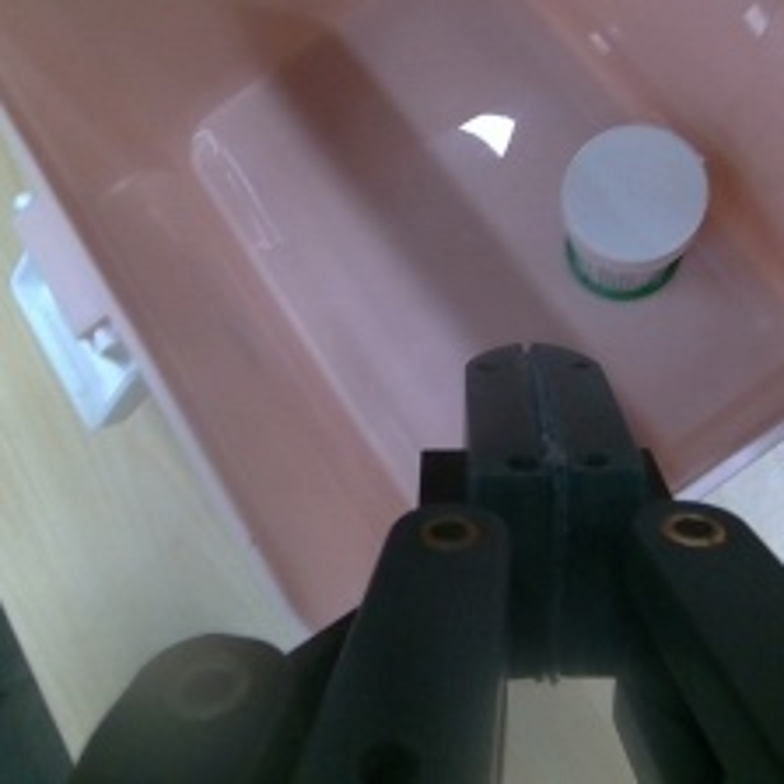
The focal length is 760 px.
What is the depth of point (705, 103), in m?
0.239
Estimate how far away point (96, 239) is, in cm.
16.8
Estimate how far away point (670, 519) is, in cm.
7.6
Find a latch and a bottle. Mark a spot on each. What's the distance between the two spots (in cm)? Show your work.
Latch: pixel (78, 337), depth ≈ 15.2 cm
Bottle: pixel (631, 208), depth ≈ 21.2 cm
Gap across the image ≈ 13.0 cm
Depth gap = 21.2 − 15.2 = 6.0 cm
Straight-line distance = √(gap across the image² + depth gap²) = √(13.0² + 6.0²) = 14.3 cm
